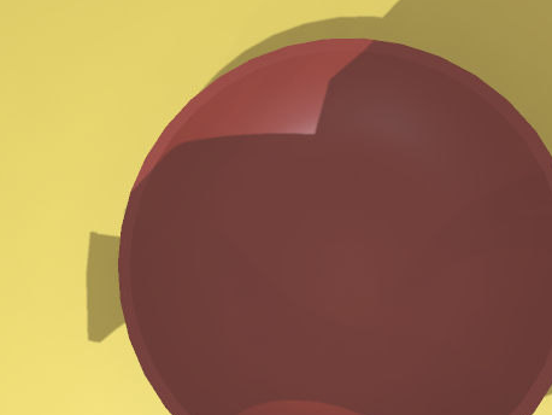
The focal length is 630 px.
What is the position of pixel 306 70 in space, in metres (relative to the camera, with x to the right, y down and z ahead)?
(0.007, -0.033, 0.153)

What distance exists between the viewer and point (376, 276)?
159mm

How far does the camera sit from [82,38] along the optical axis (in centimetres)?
18.7

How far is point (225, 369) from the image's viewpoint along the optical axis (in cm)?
15.5

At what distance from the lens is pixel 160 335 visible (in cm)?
15.0

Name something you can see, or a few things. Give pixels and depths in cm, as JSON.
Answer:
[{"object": "bowl", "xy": [350, 267], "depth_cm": 16.0}]

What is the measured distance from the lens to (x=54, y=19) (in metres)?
0.19

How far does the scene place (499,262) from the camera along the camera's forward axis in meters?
0.15

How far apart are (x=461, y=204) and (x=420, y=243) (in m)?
0.01

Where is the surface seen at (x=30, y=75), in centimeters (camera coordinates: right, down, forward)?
(-7.4, -4.0, 18.8)

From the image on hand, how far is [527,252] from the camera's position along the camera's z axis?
14.4 cm

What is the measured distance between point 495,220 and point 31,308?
0.13 metres

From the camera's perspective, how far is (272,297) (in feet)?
0.53
